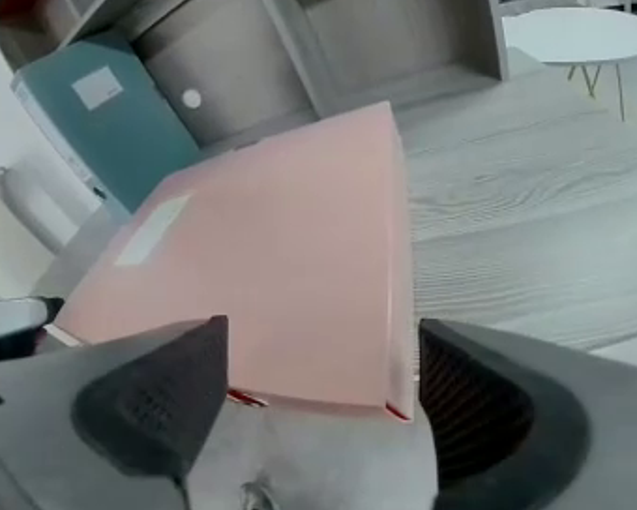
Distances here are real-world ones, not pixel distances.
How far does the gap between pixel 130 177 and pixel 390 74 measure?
1.605 ft

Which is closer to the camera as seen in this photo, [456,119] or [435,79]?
[456,119]

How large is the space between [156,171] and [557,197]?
579mm

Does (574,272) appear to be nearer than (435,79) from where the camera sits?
Yes

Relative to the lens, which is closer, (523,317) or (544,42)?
(523,317)

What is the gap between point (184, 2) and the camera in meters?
0.34

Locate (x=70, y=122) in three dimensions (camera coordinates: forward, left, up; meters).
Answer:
(0.321, 0.387, 0.181)

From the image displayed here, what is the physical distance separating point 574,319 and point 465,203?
0.367 ft

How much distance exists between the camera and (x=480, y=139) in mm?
233

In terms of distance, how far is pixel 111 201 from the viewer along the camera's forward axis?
41.2cm

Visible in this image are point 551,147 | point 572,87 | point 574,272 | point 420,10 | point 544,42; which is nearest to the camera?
point 574,272

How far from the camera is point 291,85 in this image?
17.82 inches

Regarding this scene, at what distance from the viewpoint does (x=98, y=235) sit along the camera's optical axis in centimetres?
55.1

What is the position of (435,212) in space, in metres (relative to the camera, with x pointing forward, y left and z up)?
(0.209, -0.091, 0.030)

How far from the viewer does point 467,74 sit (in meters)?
0.32

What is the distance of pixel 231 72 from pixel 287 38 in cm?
22.8

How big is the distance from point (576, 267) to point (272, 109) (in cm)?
52.9

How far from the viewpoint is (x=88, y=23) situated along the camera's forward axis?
0.28 metres

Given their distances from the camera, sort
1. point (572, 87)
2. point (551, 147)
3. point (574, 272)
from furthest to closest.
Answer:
point (572, 87) → point (551, 147) → point (574, 272)

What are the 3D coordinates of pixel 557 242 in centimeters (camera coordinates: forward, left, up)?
(15.0, -15.2, 0.1)

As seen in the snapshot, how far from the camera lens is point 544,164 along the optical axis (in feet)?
0.60

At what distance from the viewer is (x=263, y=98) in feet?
1.58

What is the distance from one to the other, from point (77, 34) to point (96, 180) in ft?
0.84
